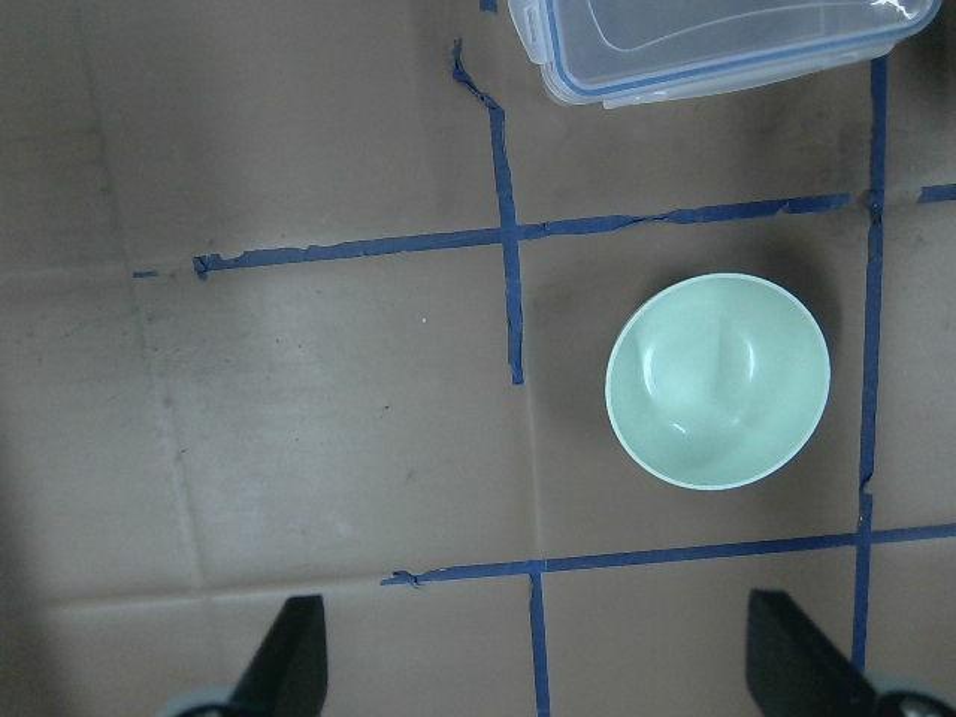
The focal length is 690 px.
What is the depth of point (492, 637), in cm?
51.4
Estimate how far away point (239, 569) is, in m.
0.503
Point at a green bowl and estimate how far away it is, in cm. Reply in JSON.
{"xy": [719, 366], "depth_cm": 46.0}
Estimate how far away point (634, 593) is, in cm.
50.6
